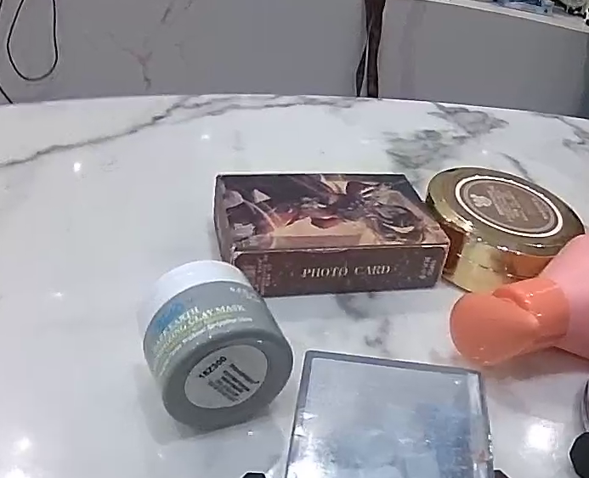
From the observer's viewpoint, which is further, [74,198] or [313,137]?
[313,137]

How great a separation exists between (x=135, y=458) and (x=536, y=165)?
0.307 metres

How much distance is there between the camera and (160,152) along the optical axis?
0.333 metres

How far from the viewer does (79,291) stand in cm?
23.6

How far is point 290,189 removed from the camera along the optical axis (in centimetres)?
26.7

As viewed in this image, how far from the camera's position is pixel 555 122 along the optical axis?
1.484ft

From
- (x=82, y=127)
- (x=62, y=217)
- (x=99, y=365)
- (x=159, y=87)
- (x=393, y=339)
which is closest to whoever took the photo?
(x=99, y=365)

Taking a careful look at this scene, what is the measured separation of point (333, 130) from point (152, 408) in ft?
0.754

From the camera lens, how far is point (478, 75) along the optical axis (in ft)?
4.523

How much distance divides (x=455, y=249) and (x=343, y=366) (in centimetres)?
12.1

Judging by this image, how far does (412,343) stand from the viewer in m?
0.230

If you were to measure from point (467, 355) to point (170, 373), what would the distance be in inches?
3.98

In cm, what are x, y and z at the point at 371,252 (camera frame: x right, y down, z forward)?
(2.9, 0.5, 24.2)

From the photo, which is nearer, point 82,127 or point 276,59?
point 82,127

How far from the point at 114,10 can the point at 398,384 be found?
119.1 centimetres

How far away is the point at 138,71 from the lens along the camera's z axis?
1.247m

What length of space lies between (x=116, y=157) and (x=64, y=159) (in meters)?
0.028

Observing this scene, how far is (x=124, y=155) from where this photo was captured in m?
0.328

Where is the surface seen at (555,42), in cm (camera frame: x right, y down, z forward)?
(59.1, -48.1, 135.1)

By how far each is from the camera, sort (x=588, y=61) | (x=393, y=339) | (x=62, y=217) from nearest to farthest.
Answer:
(x=393, y=339) → (x=62, y=217) → (x=588, y=61)

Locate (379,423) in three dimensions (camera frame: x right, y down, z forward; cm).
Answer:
(1.9, 4.1, 13.6)

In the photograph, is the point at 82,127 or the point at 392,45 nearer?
the point at 82,127

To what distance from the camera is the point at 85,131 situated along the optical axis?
13.66 inches
